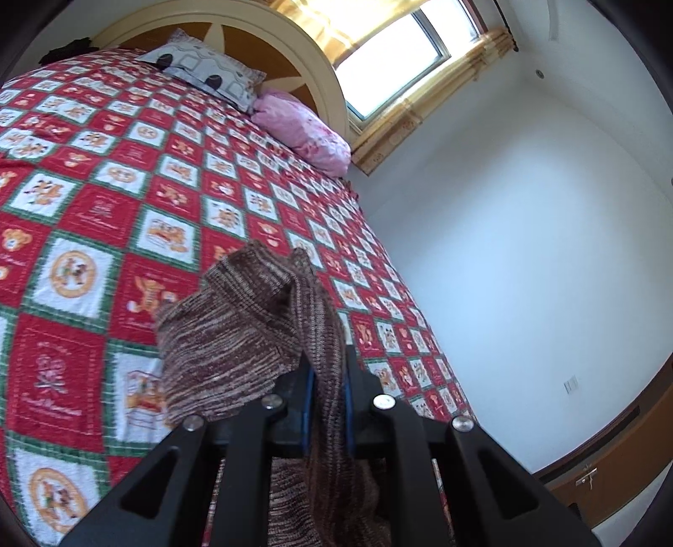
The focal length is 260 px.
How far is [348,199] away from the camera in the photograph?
1.218 meters

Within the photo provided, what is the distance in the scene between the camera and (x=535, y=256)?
1.243m

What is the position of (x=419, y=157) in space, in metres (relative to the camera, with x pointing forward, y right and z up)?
(1.875, 0.769, 1.080)

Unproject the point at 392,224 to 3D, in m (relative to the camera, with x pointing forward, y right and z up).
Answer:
(2.072, 0.538, 0.524)

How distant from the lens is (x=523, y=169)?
1366mm

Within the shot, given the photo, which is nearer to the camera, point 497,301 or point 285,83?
point 285,83

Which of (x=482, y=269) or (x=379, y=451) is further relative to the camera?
(x=482, y=269)

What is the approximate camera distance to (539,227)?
1.251 m

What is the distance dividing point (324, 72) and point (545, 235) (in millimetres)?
1703

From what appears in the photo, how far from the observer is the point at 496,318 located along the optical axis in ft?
4.398

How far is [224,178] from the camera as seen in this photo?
0.465 m

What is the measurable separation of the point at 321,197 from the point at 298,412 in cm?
88.6

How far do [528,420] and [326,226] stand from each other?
1536mm

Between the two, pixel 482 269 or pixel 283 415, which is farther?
pixel 482 269

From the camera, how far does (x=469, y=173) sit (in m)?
1.679

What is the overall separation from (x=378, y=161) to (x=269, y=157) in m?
1.184

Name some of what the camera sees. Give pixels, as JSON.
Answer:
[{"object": "garment", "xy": [244, 333]}]

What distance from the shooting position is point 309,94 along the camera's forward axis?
119.0cm
